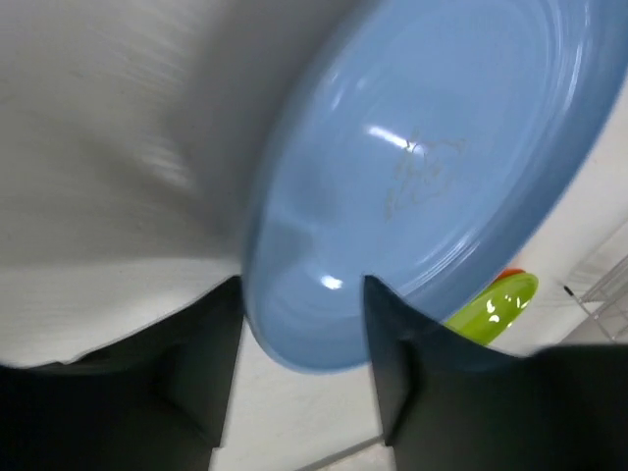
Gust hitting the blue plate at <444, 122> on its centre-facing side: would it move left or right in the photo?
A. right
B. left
A.
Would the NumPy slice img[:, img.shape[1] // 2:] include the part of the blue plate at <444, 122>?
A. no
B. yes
B.
